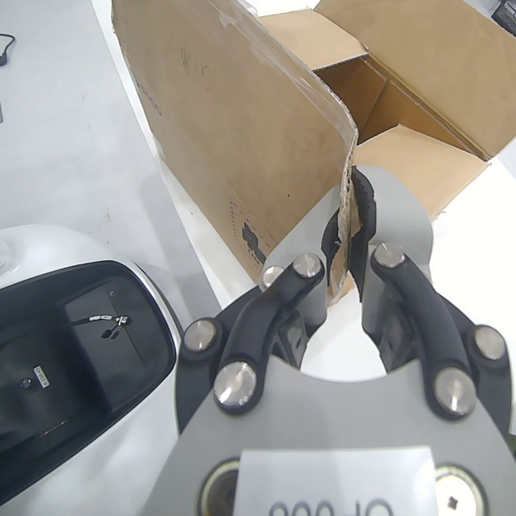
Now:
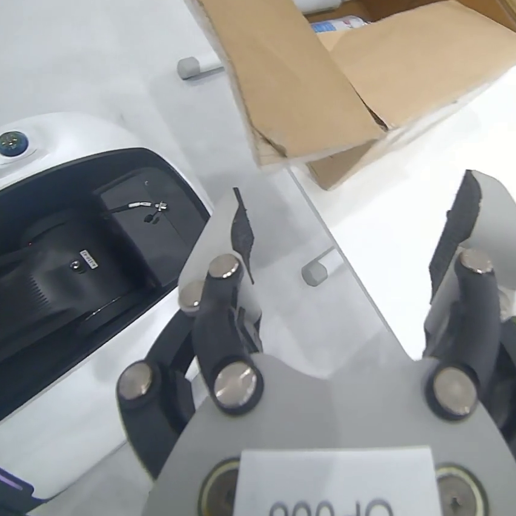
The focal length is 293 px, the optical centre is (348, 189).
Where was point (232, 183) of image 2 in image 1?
[208, 286]
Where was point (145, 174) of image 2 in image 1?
[112, 284]
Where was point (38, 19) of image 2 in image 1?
[45, 121]
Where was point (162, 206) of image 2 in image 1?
[122, 320]
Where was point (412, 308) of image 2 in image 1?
hidden
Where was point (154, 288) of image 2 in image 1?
[105, 412]
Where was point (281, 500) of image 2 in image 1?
on the gripper
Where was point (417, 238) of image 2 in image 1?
hidden
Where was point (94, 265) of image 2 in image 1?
[46, 384]
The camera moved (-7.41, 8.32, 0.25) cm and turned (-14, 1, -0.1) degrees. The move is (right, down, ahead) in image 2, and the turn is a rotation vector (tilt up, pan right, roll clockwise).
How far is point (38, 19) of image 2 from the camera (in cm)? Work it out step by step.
In image 1: (45, 121)
Lens distortion: too large to triangulate
Depth by eye: about 83.6 cm
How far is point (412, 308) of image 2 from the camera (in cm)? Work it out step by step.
In image 1: hidden, so can't triangulate
Depth by eye: about 35.0 cm
